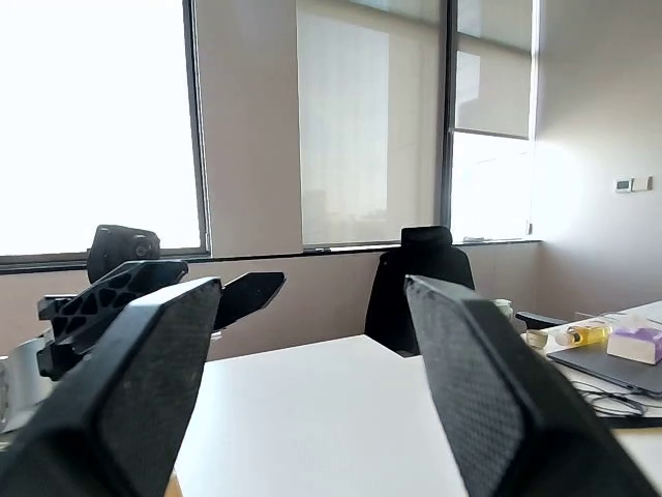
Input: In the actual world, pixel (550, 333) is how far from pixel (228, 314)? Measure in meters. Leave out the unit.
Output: 1.026
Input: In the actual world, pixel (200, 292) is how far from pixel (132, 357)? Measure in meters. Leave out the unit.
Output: 0.028
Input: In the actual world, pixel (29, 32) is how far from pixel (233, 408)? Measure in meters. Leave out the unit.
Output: 1.526
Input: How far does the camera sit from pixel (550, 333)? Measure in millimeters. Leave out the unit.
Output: 923
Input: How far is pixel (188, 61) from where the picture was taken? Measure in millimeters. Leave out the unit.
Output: 1301
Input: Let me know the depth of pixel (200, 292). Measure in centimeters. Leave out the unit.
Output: 9.0
